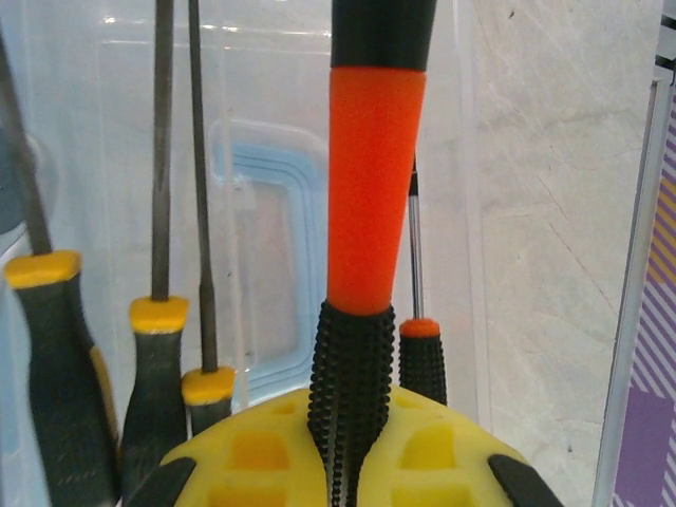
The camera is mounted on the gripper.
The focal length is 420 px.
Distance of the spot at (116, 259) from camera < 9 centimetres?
No.

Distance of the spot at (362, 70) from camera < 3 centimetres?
No.

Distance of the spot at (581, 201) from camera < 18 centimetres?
No.

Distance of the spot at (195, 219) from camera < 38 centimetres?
Yes.

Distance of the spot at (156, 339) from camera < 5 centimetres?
No.

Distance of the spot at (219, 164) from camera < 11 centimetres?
No.

